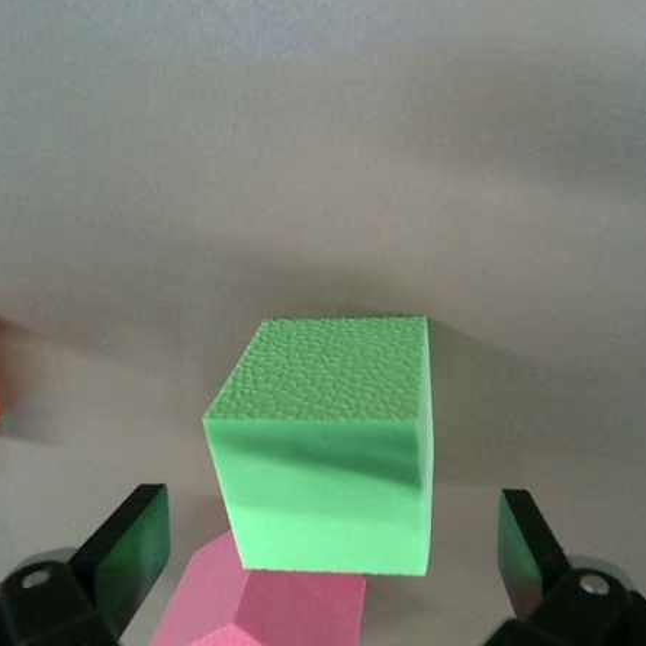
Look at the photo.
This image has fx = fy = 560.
Down or up in the picture: which way must the pink block located at (225, 603) go to end up at the green block located at (318, 424)? Answer in JSON.
Answer: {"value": "up"}
What's the horizontal direction, as seen in this image, that the pink block located at (225, 603) should be moved to line up with the gripper? Answer in JSON.
Answer: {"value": "right"}
Seen from the camera, does the pink block located at (225, 603) have to move closer or farther to get over to the green block located at (318, 424)? Answer in JSON.
Answer: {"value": "closer"}
